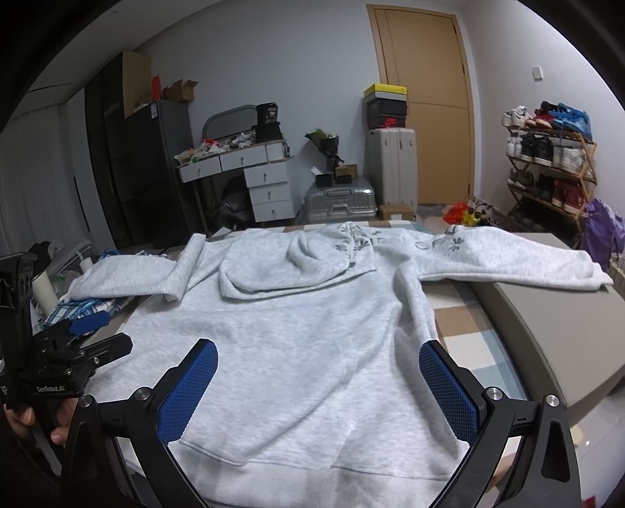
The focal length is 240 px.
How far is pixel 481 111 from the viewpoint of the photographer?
1454mm

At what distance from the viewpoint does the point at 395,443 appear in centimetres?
15.9

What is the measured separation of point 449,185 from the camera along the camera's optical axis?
6.244 ft

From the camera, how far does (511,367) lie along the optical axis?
20.7cm

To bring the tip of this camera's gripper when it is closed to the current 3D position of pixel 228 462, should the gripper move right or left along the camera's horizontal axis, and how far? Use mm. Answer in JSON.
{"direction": "left", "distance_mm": 78}

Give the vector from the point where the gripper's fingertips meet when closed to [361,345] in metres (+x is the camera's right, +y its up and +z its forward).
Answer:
(0.046, -0.046, 0.121)

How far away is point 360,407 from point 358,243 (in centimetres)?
33.8

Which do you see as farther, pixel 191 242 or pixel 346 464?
pixel 191 242

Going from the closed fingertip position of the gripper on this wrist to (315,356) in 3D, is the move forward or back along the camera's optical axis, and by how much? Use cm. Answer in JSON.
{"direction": "forward", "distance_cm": 12.7}

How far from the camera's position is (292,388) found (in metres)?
0.222

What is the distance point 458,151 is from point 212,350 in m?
2.387

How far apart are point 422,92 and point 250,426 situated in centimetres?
235.3

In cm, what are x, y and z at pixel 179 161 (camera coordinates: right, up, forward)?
(-112.8, 88.1, 157.3)

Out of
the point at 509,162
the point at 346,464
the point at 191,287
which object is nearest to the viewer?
the point at 346,464

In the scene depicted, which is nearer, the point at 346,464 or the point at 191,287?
the point at 346,464

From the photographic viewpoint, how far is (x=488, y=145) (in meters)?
1.525

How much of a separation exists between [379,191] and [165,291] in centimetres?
160.3

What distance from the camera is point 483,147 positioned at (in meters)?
1.614

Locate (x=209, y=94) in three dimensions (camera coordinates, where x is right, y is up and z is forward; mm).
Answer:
(-996, 1592, 1585)

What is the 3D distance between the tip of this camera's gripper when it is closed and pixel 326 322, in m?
0.169

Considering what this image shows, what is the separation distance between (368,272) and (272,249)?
21.4 centimetres

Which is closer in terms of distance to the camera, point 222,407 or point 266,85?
point 222,407

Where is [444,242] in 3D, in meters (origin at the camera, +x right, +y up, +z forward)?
(0.248, 0.054, 0.427)

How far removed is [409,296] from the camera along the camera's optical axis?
278 millimetres

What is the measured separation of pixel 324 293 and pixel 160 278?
1.154 feet

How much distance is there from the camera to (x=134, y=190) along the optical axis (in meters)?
1.581

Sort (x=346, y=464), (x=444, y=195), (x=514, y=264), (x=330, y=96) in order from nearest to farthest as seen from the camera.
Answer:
(x=346, y=464), (x=514, y=264), (x=330, y=96), (x=444, y=195)
